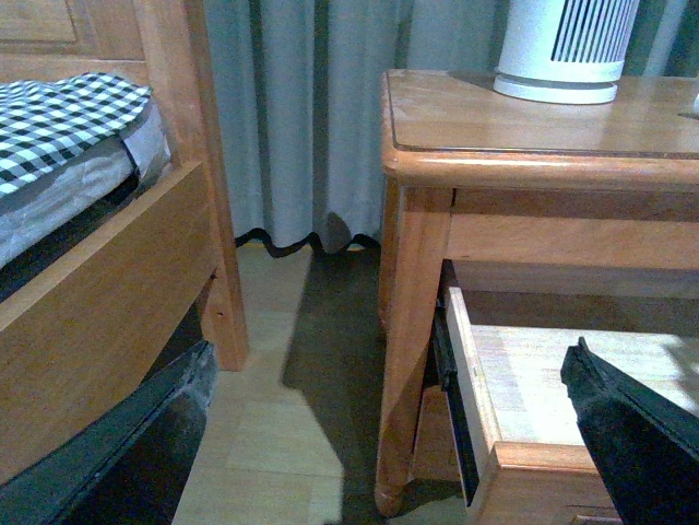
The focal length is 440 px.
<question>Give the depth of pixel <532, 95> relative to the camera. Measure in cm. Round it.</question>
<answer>48</answer>
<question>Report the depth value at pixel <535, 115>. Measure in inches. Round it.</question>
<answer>17</answer>
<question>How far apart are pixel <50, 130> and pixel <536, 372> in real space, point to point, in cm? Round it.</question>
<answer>46</answer>
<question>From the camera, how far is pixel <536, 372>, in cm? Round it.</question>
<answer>35</answer>
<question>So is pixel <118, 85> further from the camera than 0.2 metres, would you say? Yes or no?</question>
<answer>yes</answer>
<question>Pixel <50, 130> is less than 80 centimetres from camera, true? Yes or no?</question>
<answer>yes</answer>
